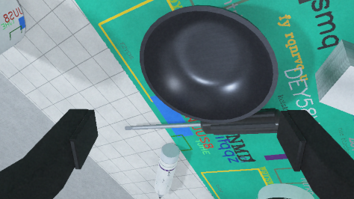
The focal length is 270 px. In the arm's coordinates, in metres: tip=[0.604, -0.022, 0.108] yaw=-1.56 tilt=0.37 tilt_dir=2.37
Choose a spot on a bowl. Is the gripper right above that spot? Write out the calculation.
Bowl: at (209, 63)
Spot straight below the gripper: (227, 15)
Gap right in the picture ≈ -0.011 m
Gap up in the picture ≈ -0.045 m
Picture right, in the arm's axes = (cos(yaw), sin(yaw)) = (cos(-1.56), sin(-1.56)) = (0.011, -1.000)
Picture up, in the arm's axes = (-sin(yaw), cos(yaw)) = (1.000, 0.011)
Move = gap right × picture right + gap up × picture up = -0.011 × (0.011, -1.000) + (-0.045) × (1.000, 0.011) = (-0.045, 0.011) m
Target = tip + move = (0.604, -0.022) + (-0.045, 0.011) = (0.559, -0.011) m
Distance to move = √((-0.045)² + 0.011²) = 0.046 m
Lined up (within 0.02 m)? 0.046 ≥ 0.02, so no
